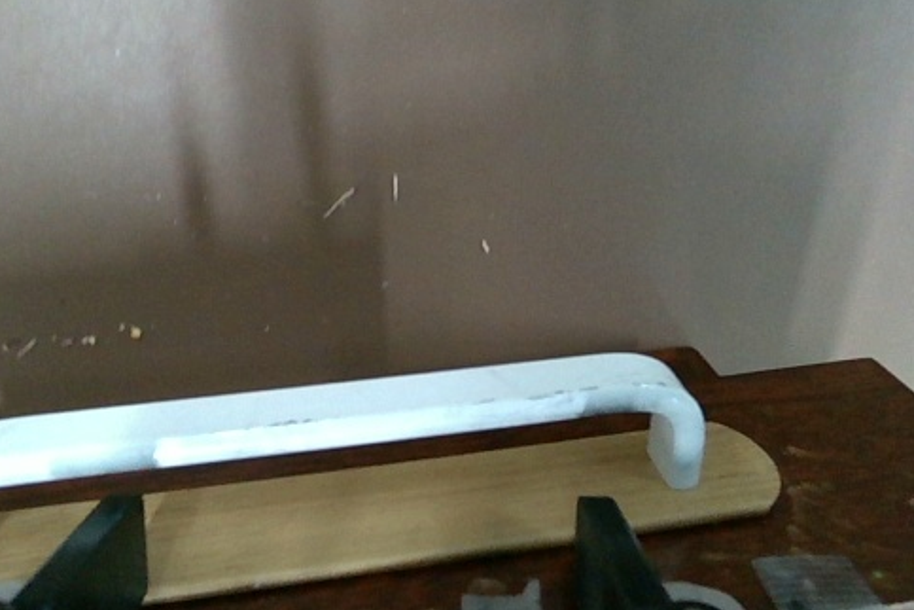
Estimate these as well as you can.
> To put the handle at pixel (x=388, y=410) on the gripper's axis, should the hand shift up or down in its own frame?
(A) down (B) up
B
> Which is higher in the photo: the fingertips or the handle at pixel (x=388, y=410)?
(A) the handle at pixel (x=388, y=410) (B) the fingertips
A
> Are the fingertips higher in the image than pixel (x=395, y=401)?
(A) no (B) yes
A
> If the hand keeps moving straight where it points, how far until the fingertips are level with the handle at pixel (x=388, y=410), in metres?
0.007 m
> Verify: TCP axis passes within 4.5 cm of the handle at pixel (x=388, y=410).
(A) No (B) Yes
B
